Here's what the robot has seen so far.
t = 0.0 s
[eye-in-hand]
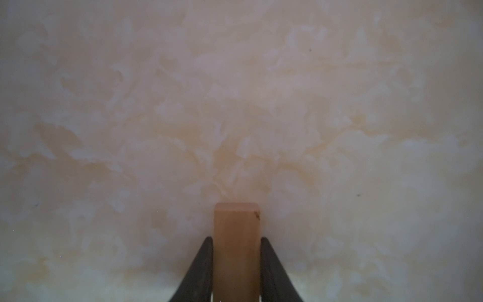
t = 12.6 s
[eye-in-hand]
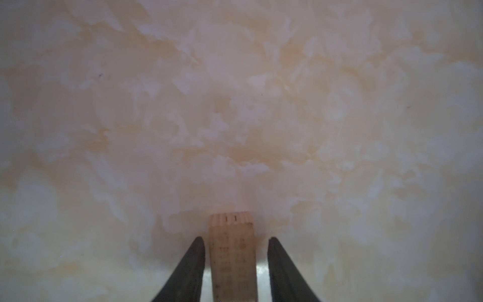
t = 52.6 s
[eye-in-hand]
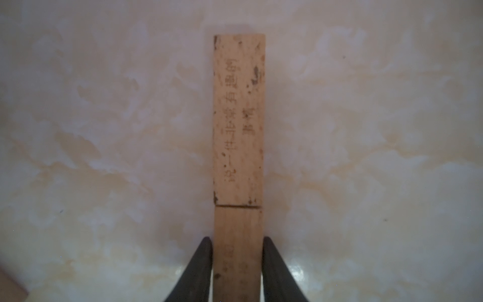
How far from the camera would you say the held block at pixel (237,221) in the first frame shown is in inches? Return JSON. {"answer_in": 3.2}
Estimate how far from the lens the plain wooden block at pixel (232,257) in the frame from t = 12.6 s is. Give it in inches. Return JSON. {"answer_in": 3.3}
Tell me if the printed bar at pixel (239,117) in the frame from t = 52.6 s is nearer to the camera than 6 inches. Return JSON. {"answer": true}
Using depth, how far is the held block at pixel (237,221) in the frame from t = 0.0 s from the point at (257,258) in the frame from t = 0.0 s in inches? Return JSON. {"answer_in": 0.7}
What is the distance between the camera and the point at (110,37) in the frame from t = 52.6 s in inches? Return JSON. {"answer_in": 3.7}
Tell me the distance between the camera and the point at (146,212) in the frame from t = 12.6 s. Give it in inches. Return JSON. {"answer_in": 3.9}
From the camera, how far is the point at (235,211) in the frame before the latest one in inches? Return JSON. {"answer_in": 4.0}
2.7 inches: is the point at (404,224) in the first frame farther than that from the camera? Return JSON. {"answer": true}
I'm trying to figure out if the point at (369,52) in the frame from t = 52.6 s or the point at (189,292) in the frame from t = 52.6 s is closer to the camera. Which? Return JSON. {"answer": "point at (189,292) in the frame from t = 52.6 s"}
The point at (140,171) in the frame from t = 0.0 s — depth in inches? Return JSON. {"answer_in": 3.8}
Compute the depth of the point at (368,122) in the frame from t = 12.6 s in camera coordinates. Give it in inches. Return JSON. {"answer_in": 4.2}
